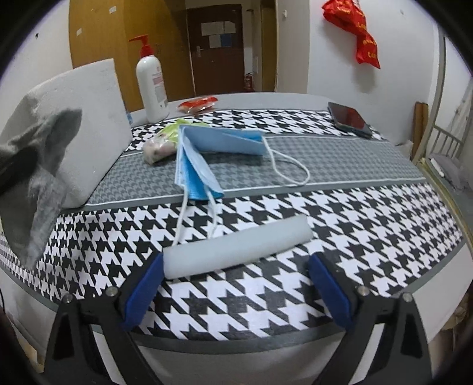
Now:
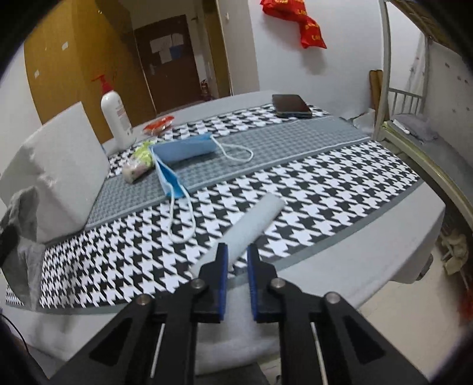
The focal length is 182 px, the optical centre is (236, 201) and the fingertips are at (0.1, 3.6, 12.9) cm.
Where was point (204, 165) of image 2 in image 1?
[249, 164]
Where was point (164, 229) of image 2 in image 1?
[181, 241]
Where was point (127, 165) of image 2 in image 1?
[151, 143]
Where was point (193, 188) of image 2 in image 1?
[230, 193]
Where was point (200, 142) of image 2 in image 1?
[248, 140]
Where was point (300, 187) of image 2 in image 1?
[363, 226]
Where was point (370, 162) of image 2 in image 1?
[426, 209]
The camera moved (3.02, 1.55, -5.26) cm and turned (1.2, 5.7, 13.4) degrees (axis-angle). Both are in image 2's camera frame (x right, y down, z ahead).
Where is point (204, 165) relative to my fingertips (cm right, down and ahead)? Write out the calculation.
Same point in image 1: (249, 164)
Lens distortion: small
Without the rotation = (249, 164) rotated by (-1.2, -5.7, -13.4) degrees = (223, 168)
Parallax in x = 223 − 204 = 19 px
Pixels from centre = 223 − 236 = -13 px
Depth = (focal length × move right − pixels from centre × move ahead) ÷ parallax = (182 × 3.02 − (-13) × (-5.26)) ÷ 19 = (549.64 − 68.38) ÷ 19 = 481.26 ÷ 19 = 25.3 cm
Right of the camera ≈ -4.7 cm
Down from the camera ≈ -5.3 cm
Offset = (right, down, depth) − fingertips = (-4.7, -5.3, 25.3) − (0.1, 3.6, 12.9) = (-4.8, -8.9, 12.4) cm
Is that point where the fingertips would close? no
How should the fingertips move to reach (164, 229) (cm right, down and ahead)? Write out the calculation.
Same point in image 1: (181, 241)
Lens distortion: small
Without the rotation = (181, 241) rotated by (-1.2, -5.7, -13.4) degrees = (172, 261)
Parallax in y = 261 − 229 = 32 px
Pixels from centre = 261 − 201 = 60 px
Depth = (focal length × move down − pixels from centre × move ahead) ÷ parallax = (182 × 1.55 − 60 × (-5.26)) ÷ 32 = (282.1 − (-315.6)) ÷ 32 = 597.7 ÷ 32 = 18.7 cm
Right of the camera ≈ -7.9 cm
Down from the camera ≈ 3.0 cm
Offset = (right, down, depth) − fingertips = (-7.9, 3.0, 18.7) − (0.1, 3.6, 12.9) = (-8.0, -0.6, 5.8) cm
Is that point where the fingertips would close? no
